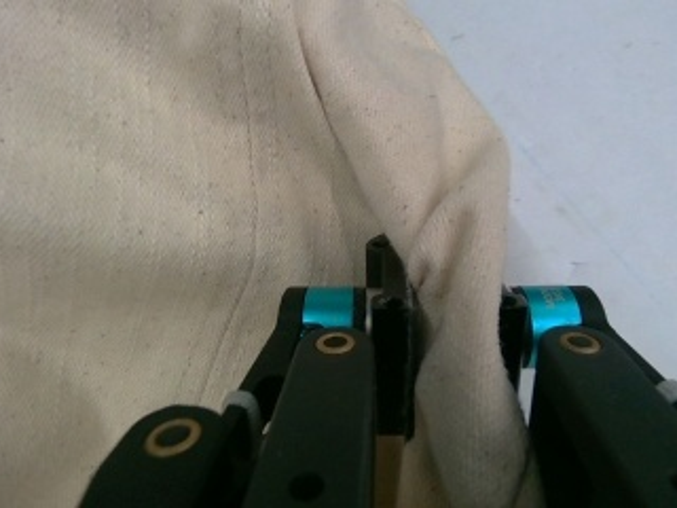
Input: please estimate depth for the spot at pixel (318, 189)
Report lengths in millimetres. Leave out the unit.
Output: 144
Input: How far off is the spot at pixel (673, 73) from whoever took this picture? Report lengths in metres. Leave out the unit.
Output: 0.173
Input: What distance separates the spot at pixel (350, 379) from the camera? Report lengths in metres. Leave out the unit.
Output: 0.065
